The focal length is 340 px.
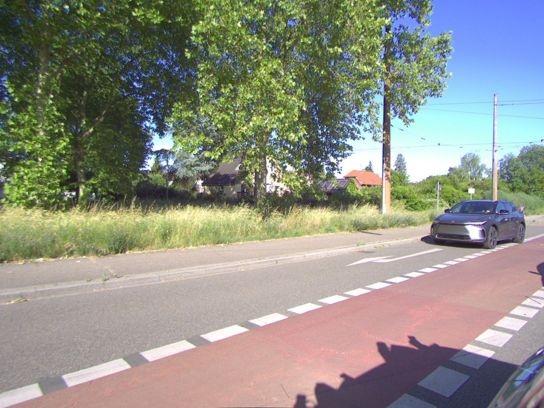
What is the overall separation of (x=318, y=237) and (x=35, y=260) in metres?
8.42

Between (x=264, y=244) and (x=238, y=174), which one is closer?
(x=264, y=244)

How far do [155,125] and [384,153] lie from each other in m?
17.5

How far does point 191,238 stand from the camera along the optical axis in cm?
975

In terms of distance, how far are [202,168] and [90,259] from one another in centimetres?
4171

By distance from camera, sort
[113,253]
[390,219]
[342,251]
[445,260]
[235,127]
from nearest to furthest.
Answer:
[113,253] → [445,260] → [342,251] → [235,127] → [390,219]

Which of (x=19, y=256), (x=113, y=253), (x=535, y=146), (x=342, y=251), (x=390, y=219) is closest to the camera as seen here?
(x=19, y=256)

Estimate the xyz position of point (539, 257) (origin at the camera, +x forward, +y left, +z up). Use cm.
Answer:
(923, -706, -136)

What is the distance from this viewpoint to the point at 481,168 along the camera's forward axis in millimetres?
69285

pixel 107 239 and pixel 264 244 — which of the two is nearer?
pixel 107 239

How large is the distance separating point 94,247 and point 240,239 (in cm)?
431

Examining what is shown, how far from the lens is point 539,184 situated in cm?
5117

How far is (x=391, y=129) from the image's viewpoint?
64.6 ft

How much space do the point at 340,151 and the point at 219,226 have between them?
9.23m

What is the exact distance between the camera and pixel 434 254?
31.9 feet

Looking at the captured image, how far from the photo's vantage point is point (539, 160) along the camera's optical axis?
53167mm

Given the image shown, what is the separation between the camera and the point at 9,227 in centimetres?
767

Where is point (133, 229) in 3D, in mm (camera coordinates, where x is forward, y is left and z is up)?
(8723, 3635, -639)

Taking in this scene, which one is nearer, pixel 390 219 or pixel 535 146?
pixel 390 219

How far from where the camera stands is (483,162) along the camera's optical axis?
68278mm

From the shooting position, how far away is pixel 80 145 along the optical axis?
19729 millimetres

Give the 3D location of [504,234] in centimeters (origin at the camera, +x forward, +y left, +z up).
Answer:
(1204, -806, -100)

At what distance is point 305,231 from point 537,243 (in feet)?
26.9
